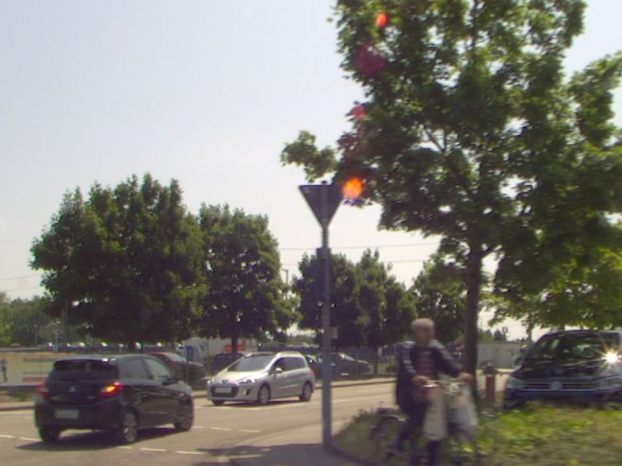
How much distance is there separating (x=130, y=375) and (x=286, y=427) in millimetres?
4189

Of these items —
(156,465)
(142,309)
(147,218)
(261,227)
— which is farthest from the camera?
(261,227)

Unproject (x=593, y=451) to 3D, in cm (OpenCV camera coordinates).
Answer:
(275, 204, 795)

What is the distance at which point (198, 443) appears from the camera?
13458 mm

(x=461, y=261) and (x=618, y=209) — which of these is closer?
(x=618, y=209)

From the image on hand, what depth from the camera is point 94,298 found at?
35698 millimetres

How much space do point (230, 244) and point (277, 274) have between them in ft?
15.6

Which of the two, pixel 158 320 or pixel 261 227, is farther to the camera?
pixel 261 227

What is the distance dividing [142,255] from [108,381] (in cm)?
1914

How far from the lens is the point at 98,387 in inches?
513

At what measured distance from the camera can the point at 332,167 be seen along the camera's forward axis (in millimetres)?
16193

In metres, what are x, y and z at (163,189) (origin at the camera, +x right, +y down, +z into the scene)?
(-6.00, -1.65, 34.04)

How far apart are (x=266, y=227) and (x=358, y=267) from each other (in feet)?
37.3

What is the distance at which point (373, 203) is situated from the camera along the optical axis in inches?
618

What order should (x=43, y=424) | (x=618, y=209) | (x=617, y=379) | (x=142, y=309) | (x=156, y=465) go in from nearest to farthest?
(x=156, y=465) < (x=617, y=379) < (x=43, y=424) < (x=618, y=209) < (x=142, y=309)

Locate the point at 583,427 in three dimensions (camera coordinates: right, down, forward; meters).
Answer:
(2.97, 2.04, 8.95)

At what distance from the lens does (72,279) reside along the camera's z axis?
104 feet

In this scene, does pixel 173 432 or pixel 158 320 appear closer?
pixel 173 432

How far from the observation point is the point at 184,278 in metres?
34.0

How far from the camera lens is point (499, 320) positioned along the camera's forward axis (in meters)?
23.6

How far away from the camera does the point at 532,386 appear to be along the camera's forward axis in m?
11.7

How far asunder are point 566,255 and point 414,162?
351 cm

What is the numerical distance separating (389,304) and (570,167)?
131 ft
